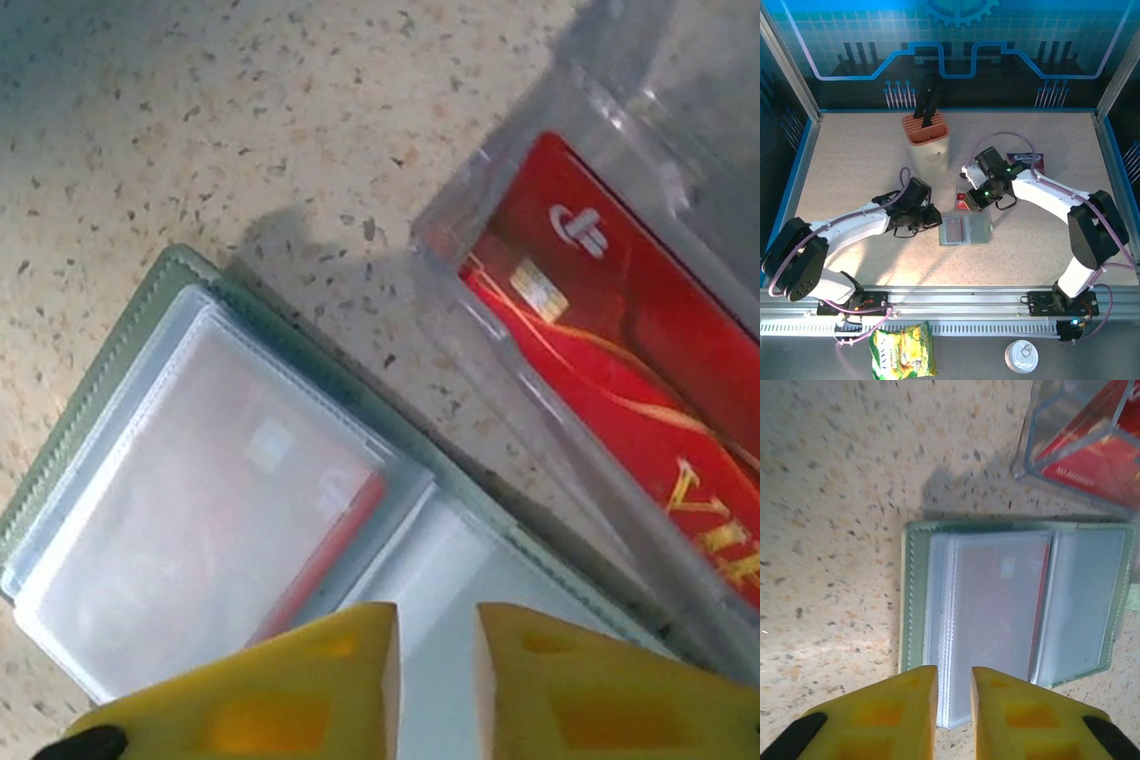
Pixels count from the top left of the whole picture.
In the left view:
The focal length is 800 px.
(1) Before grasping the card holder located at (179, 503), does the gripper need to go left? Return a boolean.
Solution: True
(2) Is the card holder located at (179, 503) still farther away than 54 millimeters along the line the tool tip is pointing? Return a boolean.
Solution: True
